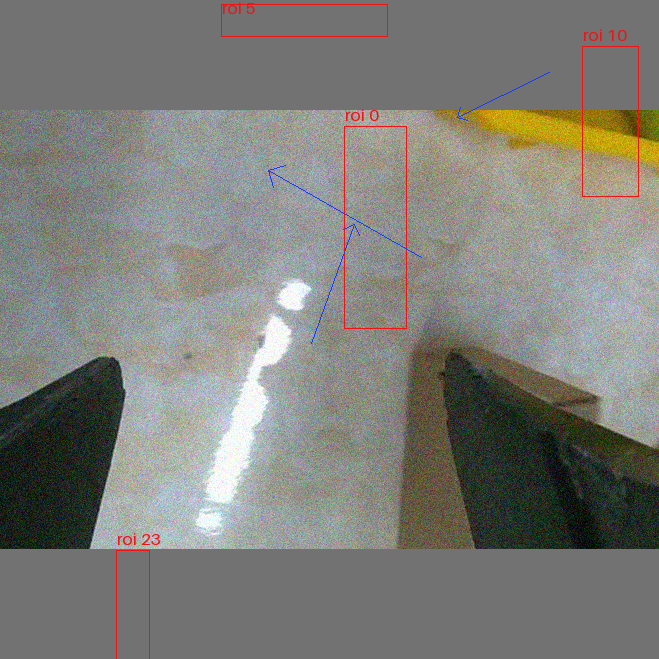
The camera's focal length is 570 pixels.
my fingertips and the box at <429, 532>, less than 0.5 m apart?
yep

